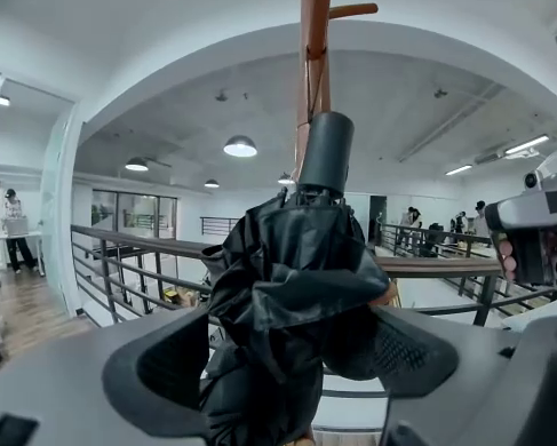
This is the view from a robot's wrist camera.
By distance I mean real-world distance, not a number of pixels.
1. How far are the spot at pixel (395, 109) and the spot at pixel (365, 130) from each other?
1.1 metres
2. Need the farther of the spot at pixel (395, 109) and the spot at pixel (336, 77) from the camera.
The spot at pixel (395, 109)
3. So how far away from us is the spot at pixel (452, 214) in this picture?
4.4 metres
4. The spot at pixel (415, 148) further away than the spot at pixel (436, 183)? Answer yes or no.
No
